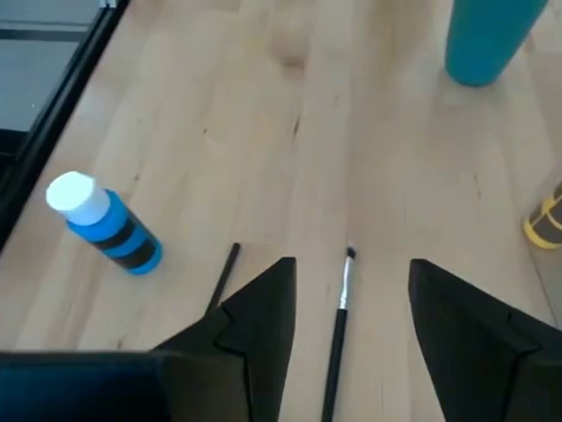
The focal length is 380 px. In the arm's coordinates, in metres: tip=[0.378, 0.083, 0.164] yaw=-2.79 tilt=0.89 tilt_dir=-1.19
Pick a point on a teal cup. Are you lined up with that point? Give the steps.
Teal cup: pixel (491, 24)
Going straight down, the gripper lands at: (346, 368)
Error right in the image ~ 0.129 m
Error up in the image ~ 0.262 m
Image right, in the arm's axes = (cos(yaw), sin(yaw)) = (cos(-2.79), sin(-2.79)) = (-0.939, -0.344)
Image up, in the arm's axes = (-sin(yaw), cos(yaw)) = (0.344, -0.939)
Move = error right * image right + error up * image up = 0.129 * (-0.939, -0.344) + 0.262 * (0.344, -0.939) = (-0.031, -0.290) m
New position = tip + move = (0.378, 0.083) + (-0.031, -0.290) = (0.347, -0.207) m
Length of the move = sqrt((-0.031)**2 + (-0.290)**2) = 0.292 m
Lined up (within 0.02 m)? 0.292 >= 0.02, so no
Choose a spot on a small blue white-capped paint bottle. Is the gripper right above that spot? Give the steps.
Small blue white-capped paint bottle: pixel (101, 219)
Going straight down, the gripper lands at: (346, 368)
Error right in the image ~ -0.150 m
Error up in the image ~ 0.074 m
Image right, in the arm's axes = (cos(yaw), sin(yaw)) = (cos(-2.79), sin(-2.79)) = (-0.939, -0.344)
Image up, in the arm's axes = (-sin(yaw), cos(yaw)) = (0.344, -0.939)
Move = error right * image right + error up * image up = -0.150 * (-0.939, -0.344) + 0.074 * (0.344, -0.939) = (0.166, -0.018) m
New position = tip + move = (0.378, 0.083) + (0.166, -0.018) = (0.544, 0.065) m
Length of the move = sqrt(0.166**2 + (-0.018)**2) = 0.167 m
Lined up (within 0.02 m)? 0.167 >= 0.02, so no
